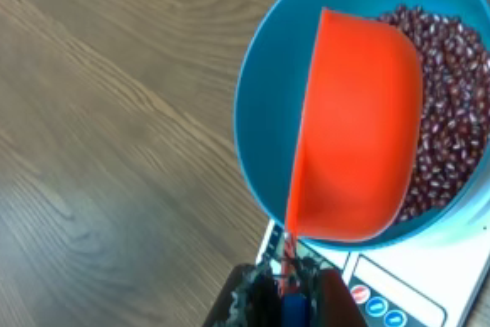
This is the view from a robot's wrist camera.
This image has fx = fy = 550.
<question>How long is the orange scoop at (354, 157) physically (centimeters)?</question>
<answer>5.5 centimeters</answer>
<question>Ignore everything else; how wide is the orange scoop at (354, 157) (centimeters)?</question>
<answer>2.8 centimeters</answer>
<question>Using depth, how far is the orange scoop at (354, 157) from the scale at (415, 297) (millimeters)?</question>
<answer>236 millimeters</answer>
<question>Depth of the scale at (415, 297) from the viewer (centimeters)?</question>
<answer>32.8 centimeters</answer>
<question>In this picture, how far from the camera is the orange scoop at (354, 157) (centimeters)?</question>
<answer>12.5 centimeters</answer>
